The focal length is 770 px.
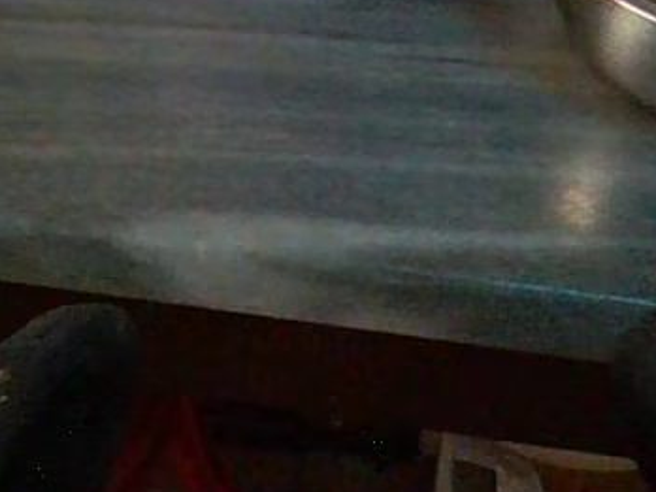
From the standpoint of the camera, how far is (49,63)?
18.2 centimetres

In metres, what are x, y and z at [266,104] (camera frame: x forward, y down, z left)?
(0.172, -0.031, 0.013)

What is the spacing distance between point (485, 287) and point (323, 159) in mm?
45

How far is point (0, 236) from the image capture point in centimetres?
14.0

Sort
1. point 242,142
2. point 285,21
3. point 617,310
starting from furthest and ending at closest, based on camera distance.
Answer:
1. point 285,21
2. point 242,142
3. point 617,310

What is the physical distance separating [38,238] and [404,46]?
0.334ft

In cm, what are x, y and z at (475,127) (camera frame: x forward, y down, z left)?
(17.0, -2.6, -3.2)

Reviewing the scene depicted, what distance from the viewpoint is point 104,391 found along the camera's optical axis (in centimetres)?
8.6

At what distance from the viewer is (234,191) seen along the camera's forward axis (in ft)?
0.492

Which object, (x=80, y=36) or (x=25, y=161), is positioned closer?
(x=25, y=161)

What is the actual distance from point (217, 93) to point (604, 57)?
87 mm

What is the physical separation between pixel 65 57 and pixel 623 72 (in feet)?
0.418

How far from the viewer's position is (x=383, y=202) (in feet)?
0.489

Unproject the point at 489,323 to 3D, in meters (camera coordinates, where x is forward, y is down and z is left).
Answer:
(0.136, 0.014, -0.029)

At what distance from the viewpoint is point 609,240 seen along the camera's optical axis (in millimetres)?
144

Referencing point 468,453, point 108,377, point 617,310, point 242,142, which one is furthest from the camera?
point 468,453

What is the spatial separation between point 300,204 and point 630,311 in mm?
63

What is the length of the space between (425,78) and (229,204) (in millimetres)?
64

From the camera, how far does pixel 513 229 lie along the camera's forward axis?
145 mm

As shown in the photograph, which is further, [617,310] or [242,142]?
[242,142]

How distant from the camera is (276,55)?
189mm

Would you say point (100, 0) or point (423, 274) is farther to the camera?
point (100, 0)

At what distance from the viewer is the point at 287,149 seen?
160 millimetres
